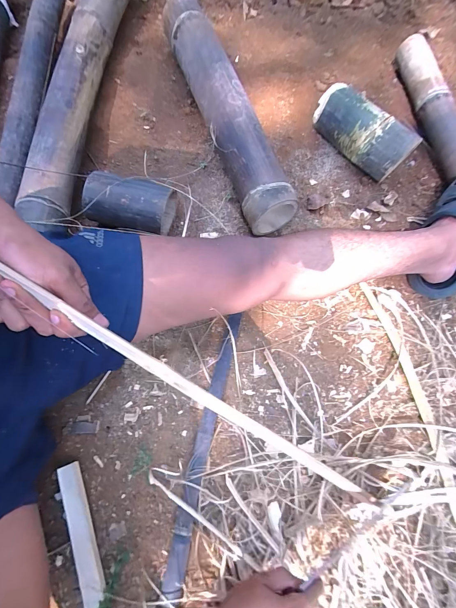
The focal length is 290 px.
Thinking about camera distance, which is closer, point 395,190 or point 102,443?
point 102,443

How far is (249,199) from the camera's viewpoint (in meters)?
0.563

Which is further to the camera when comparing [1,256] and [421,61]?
[421,61]

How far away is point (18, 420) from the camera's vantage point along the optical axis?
330mm

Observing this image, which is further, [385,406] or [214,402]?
[385,406]

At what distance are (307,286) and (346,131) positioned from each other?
1.284ft

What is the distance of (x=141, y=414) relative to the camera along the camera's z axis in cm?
50.6

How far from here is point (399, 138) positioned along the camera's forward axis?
22.71 inches

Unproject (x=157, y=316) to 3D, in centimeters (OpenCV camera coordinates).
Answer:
(-9.8, 1.7, 40.5)

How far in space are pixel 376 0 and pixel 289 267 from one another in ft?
3.338

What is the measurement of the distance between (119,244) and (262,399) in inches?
13.76

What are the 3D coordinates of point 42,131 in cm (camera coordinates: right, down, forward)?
(-36.5, -34.0, 56.9)

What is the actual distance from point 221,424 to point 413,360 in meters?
0.380

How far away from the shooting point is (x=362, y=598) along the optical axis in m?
0.412

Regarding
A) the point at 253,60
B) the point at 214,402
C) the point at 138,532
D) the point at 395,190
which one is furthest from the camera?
the point at 253,60

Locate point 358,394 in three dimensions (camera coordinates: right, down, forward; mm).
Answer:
(233, 161, 515)

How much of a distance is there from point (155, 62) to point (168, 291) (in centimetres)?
73.6

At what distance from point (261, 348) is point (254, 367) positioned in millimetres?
40

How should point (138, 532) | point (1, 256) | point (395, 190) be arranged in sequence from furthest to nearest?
point (395, 190) > point (138, 532) > point (1, 256)

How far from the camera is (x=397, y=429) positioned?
49.7 centimetres

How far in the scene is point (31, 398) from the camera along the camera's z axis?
13.27 inches

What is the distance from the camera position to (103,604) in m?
0.407

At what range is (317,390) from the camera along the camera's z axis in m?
0.518
